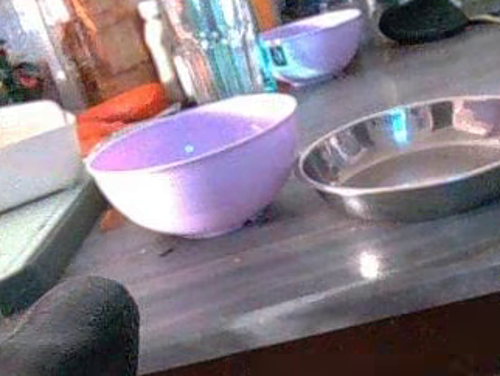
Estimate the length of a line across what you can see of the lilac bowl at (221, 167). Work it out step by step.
True size ≈ 11.9 cm
Opposite edges: (108, 200), (294, 146)
Apparent size = √((294 - 108)² + (200 - 146)²) = 194 px
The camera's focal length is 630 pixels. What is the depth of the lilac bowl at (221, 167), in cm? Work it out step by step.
Depth = focal length × true size / apparent size = 630 × 11.9 / 194 = 38.6 cm
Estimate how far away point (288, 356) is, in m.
0.316
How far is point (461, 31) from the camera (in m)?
0.802
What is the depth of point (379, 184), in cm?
39.9
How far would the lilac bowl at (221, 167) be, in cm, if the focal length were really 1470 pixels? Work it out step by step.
Depth = focal length × true size / apparent size = 1470 × 11.9 / 194 = 90.2 cm
